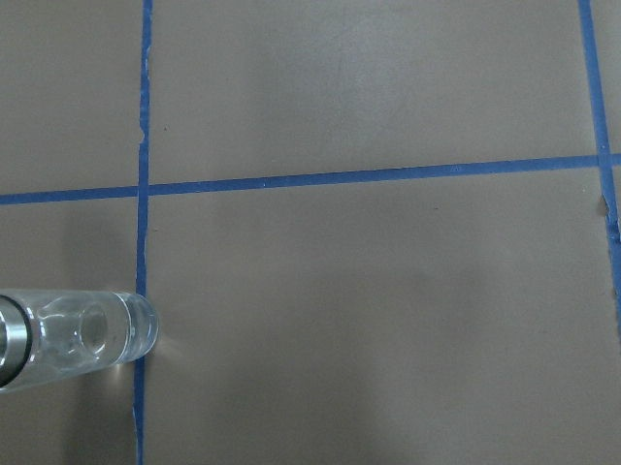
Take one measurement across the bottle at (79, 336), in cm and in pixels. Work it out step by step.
Physical span: about 5.6 cm
Opposite edges: (79, 291), (79, 373)
Apparent span = 373 - 291 = 82 px
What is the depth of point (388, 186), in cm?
39.3
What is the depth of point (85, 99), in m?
0.435
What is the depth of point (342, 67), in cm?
41.1
